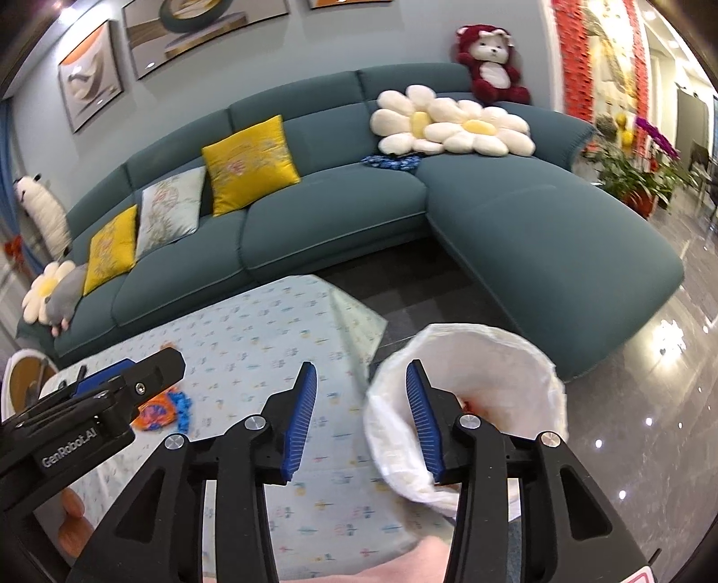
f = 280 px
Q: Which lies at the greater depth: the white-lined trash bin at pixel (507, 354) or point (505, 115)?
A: Point (505, 115) is more distant.
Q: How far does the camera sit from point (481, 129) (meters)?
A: About 1.035 meters from the camera.
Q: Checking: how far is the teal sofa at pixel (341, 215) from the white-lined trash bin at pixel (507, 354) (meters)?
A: Roughly 0.716 meters.
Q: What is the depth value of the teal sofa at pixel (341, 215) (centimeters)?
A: Roughly 90.9 centimeters.
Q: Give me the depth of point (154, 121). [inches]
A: Depth: 40.0 inches.
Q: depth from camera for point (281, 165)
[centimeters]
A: That's 108.5 centimeters.
